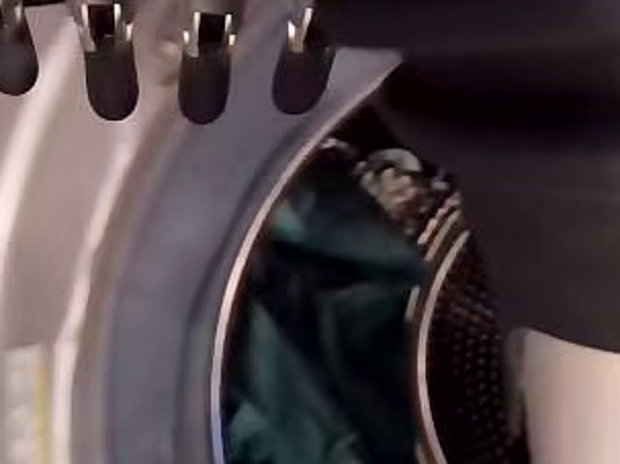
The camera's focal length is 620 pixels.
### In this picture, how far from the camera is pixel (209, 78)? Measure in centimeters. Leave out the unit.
16.2

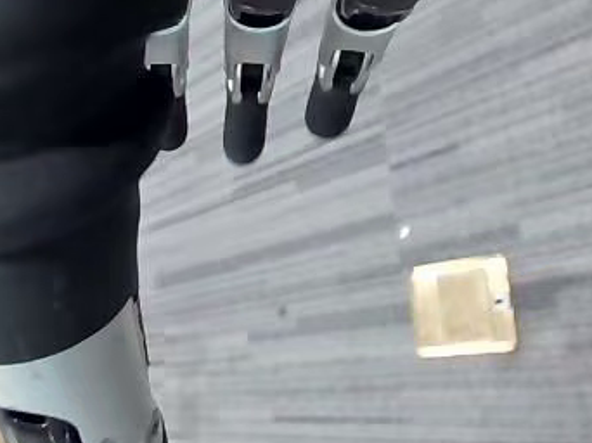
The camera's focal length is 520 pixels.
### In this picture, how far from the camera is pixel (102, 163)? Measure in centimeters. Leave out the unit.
5.8

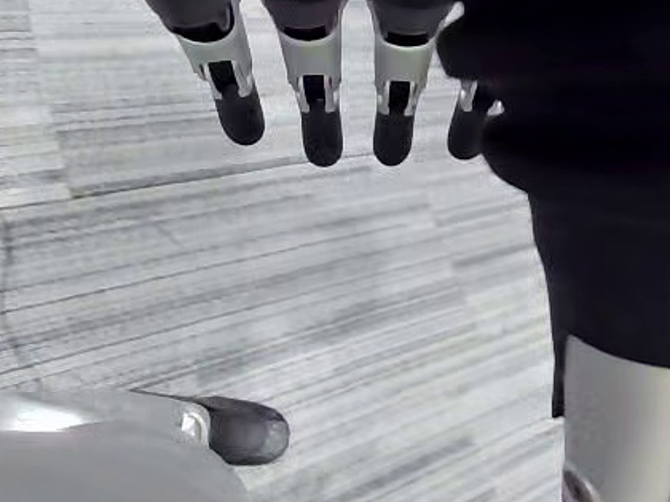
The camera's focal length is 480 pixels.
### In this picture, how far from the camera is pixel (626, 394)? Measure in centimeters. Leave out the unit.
7.0

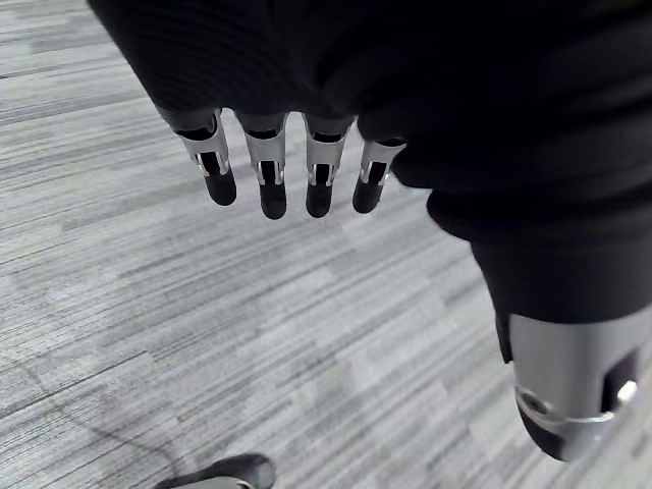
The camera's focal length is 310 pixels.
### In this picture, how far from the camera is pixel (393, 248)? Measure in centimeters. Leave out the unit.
74.9

